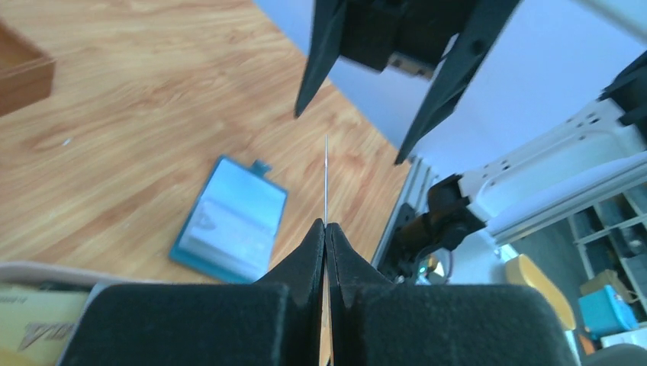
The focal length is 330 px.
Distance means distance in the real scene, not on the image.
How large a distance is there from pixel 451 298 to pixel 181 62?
0.54 m

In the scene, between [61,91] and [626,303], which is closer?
[61,91]

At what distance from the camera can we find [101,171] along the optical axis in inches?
12.76

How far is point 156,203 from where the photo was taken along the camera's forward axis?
0.34 metres

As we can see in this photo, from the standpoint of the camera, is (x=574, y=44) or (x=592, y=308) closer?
(x=574, y=44)

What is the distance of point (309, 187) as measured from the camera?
504 mm

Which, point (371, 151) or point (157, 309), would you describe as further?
point (371, 151)

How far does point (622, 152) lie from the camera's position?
360mm

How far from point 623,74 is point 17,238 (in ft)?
2.06

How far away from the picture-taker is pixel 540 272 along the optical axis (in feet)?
2.55

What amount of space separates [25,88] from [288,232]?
29.9 centimetres

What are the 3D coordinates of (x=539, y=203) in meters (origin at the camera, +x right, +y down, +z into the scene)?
(0.480, 0.038, 0.747)

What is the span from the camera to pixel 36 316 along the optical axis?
0.22 meters

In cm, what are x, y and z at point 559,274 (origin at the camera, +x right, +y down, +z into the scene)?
(246.7, 94.8, 349.0)

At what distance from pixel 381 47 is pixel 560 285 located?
4.04 metres

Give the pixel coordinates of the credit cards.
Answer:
(326,175)

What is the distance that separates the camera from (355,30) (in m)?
0.24

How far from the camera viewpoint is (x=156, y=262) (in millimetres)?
310
